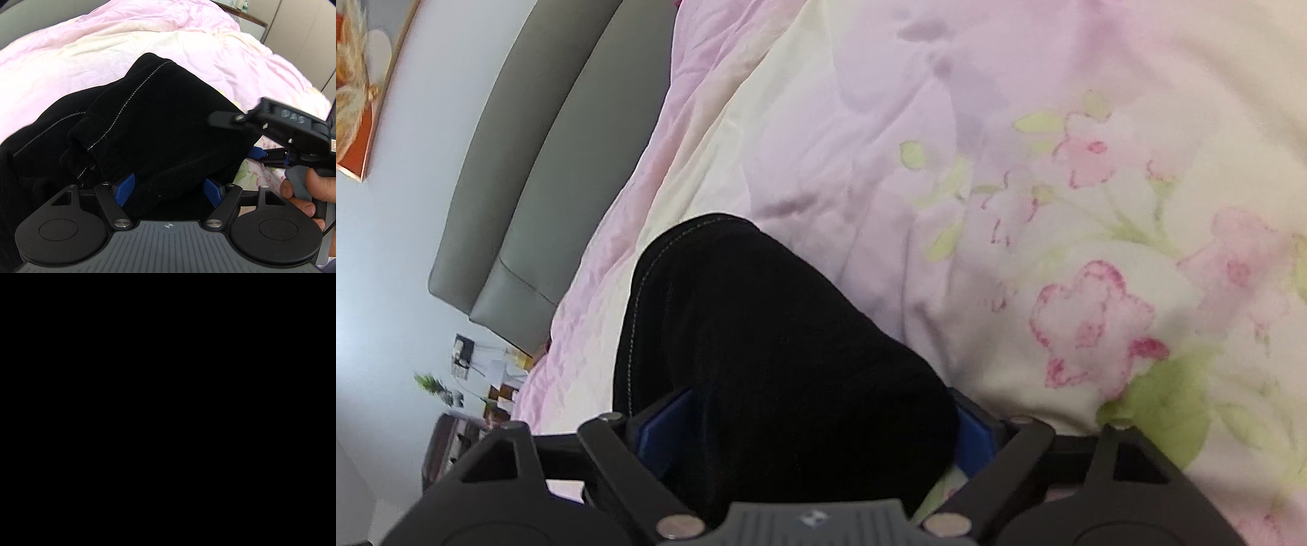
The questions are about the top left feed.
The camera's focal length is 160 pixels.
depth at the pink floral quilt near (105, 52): 12 inches
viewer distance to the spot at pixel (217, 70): 13 inches
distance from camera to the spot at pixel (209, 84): 12 inches
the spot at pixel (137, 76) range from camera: 7 inches
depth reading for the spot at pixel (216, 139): 7 inches
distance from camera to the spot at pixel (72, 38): 13 inches
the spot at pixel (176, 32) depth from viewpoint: 17 inches
